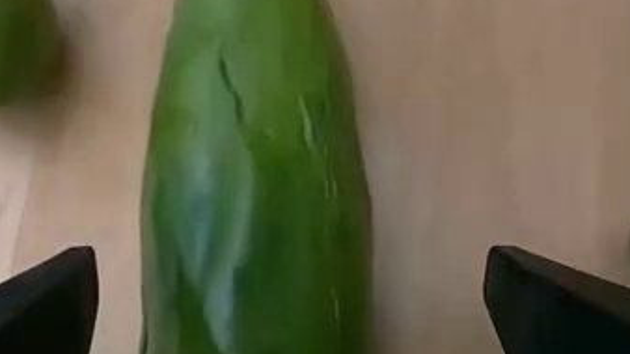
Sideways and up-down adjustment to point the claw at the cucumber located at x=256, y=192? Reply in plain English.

0.7 cm to the left and 1.6 cm up.

